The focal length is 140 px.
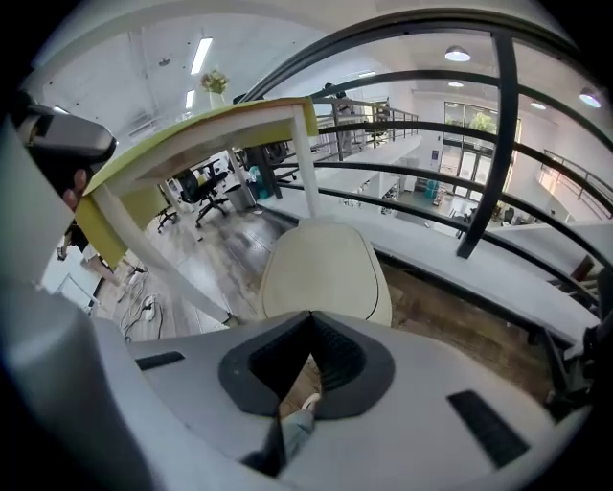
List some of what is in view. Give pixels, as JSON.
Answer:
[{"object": "lid", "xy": [325, 269]}]

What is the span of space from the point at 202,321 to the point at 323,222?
821 mm

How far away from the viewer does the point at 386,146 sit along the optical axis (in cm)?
279.7

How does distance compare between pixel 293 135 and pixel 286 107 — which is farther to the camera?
pixel 293 135

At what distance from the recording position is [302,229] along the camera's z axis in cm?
35.3

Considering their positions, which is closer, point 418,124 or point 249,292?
point 418,124

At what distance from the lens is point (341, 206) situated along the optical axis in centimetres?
102.1

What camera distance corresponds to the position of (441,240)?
0.572m

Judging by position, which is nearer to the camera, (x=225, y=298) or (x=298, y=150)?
(x=298, y=150)

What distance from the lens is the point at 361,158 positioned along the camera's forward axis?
7.449 ft

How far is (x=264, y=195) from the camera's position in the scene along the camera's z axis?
1444 millimetres

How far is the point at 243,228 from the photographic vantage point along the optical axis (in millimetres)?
1262

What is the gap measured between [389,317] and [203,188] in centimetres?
198.0

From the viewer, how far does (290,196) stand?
1329mm

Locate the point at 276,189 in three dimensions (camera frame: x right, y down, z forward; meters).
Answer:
(-0.314, -0.483, 1.285)

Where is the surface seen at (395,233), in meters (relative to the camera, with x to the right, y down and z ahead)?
(0.448, -0.039, 0.693)

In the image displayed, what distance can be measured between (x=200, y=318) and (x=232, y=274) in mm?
324

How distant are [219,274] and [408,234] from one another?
46.10 inches
